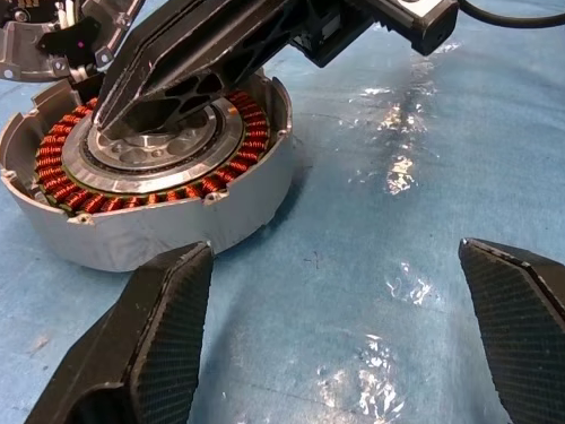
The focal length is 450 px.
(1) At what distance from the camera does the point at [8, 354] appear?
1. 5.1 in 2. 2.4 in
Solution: 1. 5.1 in
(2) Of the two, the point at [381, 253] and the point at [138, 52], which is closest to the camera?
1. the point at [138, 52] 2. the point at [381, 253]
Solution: 1. the point at [138, 52]
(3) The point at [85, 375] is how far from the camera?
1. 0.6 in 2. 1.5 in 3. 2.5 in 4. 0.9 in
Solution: 3. 2.5 in
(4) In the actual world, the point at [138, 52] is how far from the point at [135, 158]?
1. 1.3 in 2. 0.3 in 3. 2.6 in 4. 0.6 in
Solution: 1. 1.3 in
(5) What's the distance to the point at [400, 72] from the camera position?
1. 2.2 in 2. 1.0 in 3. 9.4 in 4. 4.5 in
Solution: 3. 9.4 in
